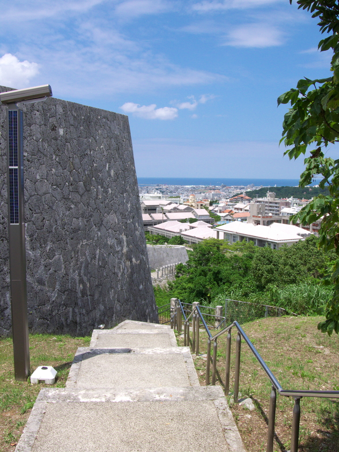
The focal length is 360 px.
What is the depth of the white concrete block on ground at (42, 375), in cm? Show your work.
Edges: (31, 375), (56, 374)
Real size ≈ 26.3 cm
Size in pixels = √((56 - 31)² + (375 - 374)²) = 25 px
Depth = focal length × real size / size in pixels = 360 × 26.3 / 25 = 378.7 cm
